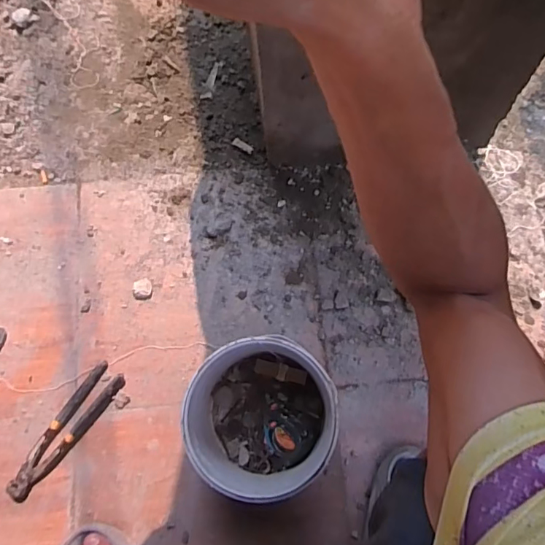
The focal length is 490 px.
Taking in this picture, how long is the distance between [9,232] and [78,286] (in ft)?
0.536

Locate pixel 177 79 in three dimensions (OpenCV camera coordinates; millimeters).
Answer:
(-177, -361, 915)

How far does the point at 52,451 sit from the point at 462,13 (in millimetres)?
808

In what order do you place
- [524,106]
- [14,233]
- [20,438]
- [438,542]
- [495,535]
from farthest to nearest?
[524,106] > [14,233] > [20,438] > [438,542] > [495,535]

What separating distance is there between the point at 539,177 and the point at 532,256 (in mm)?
175

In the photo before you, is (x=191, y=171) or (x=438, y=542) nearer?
(x=438, y=542)

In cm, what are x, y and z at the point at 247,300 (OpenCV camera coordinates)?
(-4.1, 4.7, 81.3)

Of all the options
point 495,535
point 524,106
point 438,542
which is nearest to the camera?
point 495,535

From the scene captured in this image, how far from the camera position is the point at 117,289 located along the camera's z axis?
0.827 m

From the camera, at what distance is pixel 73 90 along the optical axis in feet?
2.893

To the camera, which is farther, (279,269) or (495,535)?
(279,269)

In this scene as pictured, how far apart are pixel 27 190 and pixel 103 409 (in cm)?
41.4

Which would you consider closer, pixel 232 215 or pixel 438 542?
pixel 438 542

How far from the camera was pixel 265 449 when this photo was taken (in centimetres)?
72.1

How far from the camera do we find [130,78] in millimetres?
895

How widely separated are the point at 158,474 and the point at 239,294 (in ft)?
0.987

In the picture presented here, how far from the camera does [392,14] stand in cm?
14.5

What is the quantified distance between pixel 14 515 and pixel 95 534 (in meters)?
0.138

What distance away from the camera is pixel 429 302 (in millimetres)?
348

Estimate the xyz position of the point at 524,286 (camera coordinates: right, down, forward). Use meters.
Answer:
(0.420, 0.023, 0.816)

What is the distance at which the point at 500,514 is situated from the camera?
9.34 inches

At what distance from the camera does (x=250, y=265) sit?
2.725ft

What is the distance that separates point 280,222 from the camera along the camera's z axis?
0.850 meters
